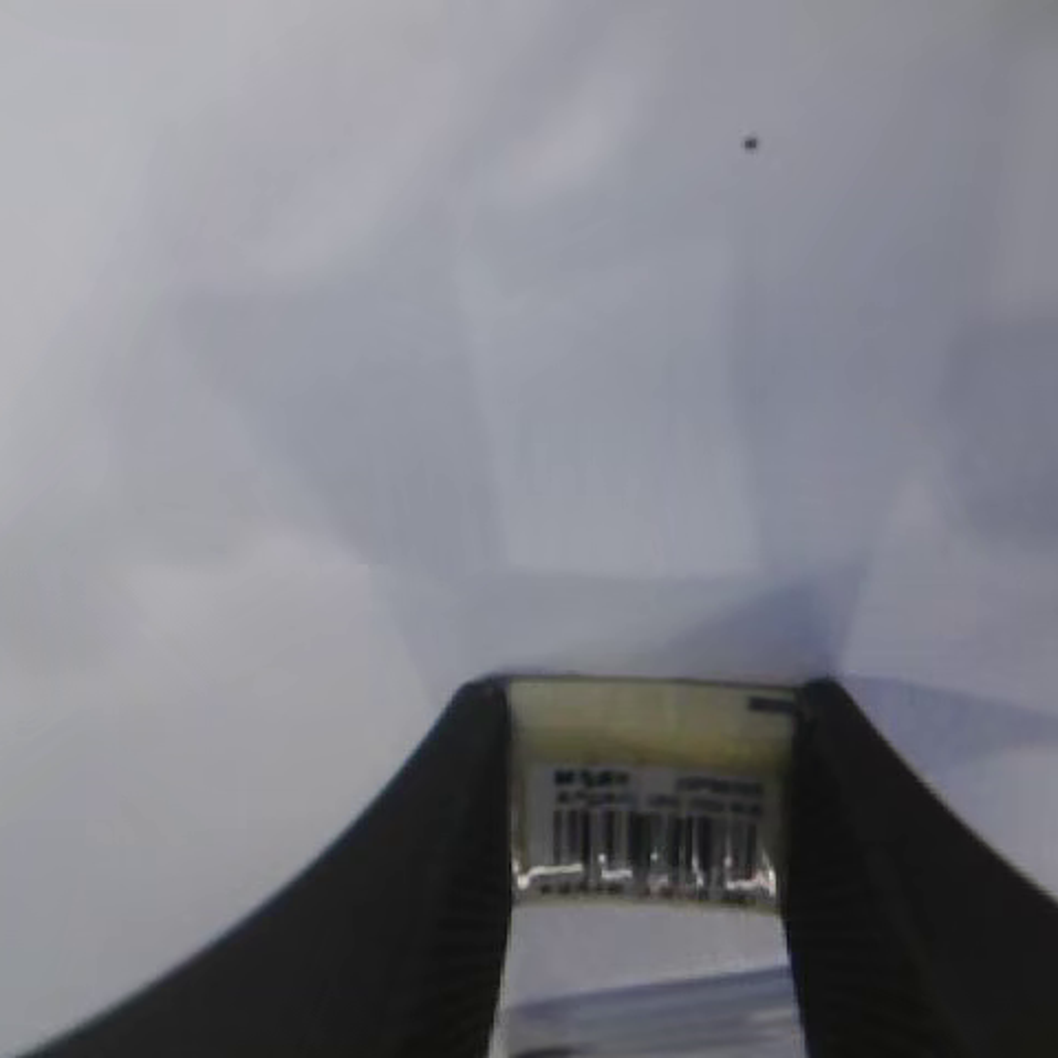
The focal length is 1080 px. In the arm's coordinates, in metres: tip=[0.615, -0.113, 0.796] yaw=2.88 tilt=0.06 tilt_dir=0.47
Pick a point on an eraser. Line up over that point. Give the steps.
Eraser: pixel (646, 829)
Where the gripper would land: (643, 713)
Offset right in the image ~ 0.001 m
Offset up in the image ~ -0.005 m
Image right, in the arm's axes = (cos(yaw), sin(yaw)) = (cos(2.88), sin(2.88)) = (-0.966, 0.259)
Image up, in the arm's axes = (-sin(yaw), cos(yaw)) = (-0.259, -0.966)
Move = offset right * image right + offset up * image up = 0.001 * (-0.966, 0.259) + (-0.005) * (-0.259, -0.966) = (0.000, 0.005) m
Goal = tip + move = (0.615, -0.113) + (0.000, 0.005) = (0.615, -0.108) m
Length of the move = sqrt(0.000**2 + 0.005**2) = 0.005 m
Lined up before moving (within 0.02 m)? 0.005 < 0.02, so yes
